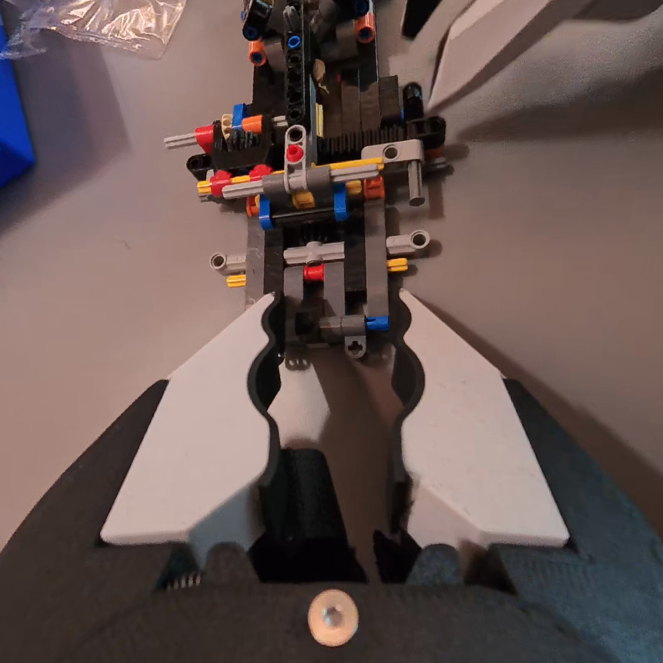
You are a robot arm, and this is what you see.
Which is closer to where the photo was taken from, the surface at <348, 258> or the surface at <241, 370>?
The surface at <241, 370>.
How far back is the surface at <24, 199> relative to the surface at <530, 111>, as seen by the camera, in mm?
68 mm.
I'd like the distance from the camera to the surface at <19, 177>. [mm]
229 mm.
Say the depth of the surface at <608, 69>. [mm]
151 mm.
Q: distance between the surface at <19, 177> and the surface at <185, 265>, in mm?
130 mm.
